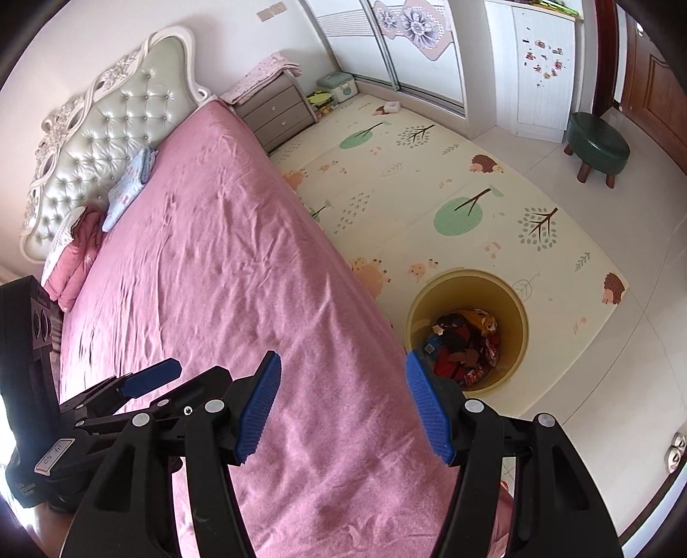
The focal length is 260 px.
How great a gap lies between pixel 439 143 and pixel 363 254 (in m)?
0.703

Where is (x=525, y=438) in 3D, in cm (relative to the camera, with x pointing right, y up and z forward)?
(6.3, -5.1, 6.3)

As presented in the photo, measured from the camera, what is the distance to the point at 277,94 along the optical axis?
1240 millimetres

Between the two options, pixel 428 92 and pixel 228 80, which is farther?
pixel 228 80

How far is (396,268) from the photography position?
2.990 feet

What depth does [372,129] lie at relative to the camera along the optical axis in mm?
1284

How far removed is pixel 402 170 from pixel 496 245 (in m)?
0.542

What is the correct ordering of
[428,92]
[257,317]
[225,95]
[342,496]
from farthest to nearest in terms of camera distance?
[225,95]
[428,92]
[257,317]
[342,496]

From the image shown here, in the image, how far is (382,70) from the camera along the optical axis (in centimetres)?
115.6

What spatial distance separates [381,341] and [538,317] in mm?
639

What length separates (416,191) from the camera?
101.1 cm

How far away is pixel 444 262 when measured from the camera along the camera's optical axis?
2.819 feet

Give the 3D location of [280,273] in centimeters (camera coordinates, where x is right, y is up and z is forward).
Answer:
(-9.9, 2.5, 41.8)

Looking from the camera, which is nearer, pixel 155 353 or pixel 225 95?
pixel 155 353

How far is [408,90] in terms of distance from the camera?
1.169 meters

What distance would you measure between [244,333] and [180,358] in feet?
0.571

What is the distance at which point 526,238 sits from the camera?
76.8 centimetres

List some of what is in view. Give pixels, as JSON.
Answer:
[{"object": "tufted headboard", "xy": [107, 142]}]
